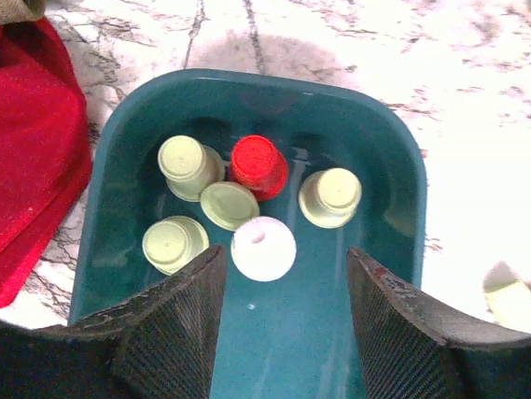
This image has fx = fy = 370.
(1) Lateral shift needed to align the end effector with the red cloth seen at (x=40, y=145)? Answer in m. Tell me briefly.
Solution: About 0.140 m to the left.
(2) Teleop check — nudging the hand 0.2 m forward, would it still be short of the red cloth seen at (x=40, y=145)?
Solution: no
